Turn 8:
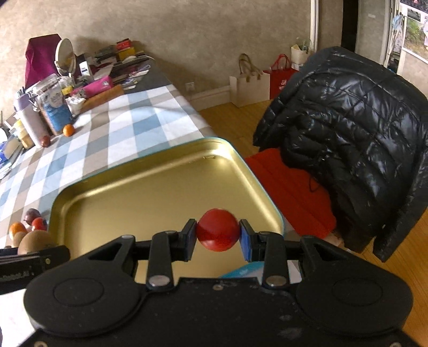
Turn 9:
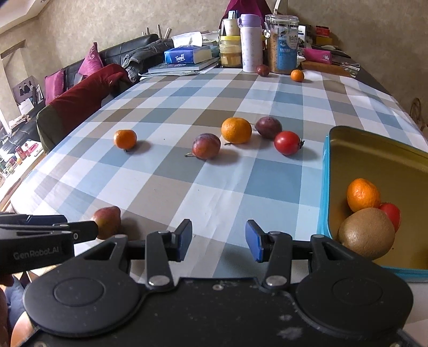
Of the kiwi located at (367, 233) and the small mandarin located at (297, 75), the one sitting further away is the small mandarin.
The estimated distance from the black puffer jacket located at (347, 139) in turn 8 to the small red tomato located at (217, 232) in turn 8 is 0.57 m.
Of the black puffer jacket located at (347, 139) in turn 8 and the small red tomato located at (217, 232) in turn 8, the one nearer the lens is the small red tomato.
